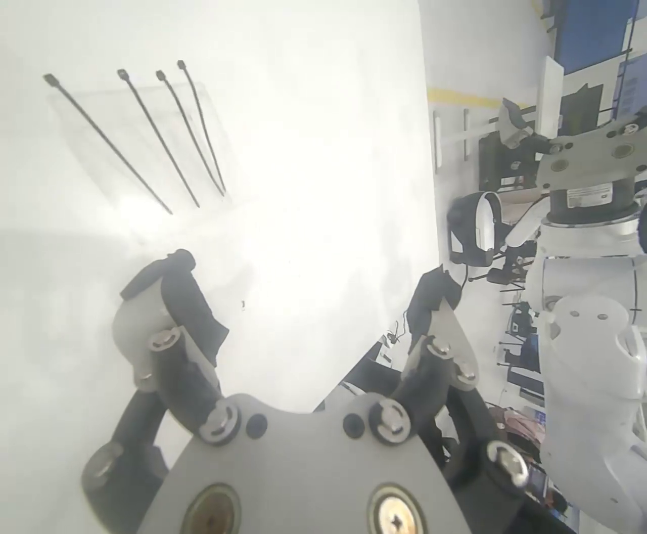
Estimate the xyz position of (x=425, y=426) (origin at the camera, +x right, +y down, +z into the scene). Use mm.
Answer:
(33, 46, 65)

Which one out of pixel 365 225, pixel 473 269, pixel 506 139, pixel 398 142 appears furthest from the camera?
pixel 473 269

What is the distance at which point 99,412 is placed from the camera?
0.180 meters

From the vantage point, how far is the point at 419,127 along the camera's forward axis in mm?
469

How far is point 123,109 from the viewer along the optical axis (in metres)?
0.176

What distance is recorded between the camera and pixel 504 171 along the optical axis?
276.1 centimetres

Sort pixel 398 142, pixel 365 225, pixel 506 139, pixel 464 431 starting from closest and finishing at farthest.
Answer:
pixel 464 431 < pixel 506 139 < pixel 365 225 < pixel 398 142

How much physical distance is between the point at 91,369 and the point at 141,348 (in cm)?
15.7

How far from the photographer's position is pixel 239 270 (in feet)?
0.816

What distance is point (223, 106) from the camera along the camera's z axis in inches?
8.79

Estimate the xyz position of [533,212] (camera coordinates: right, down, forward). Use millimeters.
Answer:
(1908, -451, 1938)

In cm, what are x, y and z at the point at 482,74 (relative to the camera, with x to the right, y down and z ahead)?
(193.3, -214.8, 253.5)

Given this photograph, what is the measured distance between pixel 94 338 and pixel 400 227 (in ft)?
1.547

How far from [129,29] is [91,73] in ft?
0.157

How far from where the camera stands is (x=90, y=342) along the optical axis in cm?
17.4

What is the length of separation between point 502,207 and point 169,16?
125.42 inches

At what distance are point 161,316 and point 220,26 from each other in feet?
0.921

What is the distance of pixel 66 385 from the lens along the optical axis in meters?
0.167

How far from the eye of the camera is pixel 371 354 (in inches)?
60.49

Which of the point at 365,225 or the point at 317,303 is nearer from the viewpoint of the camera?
the point at 317,303

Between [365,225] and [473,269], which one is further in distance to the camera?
[473,269]

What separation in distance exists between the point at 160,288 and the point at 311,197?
245mm

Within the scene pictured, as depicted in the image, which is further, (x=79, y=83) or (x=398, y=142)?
(x=398, y=142)
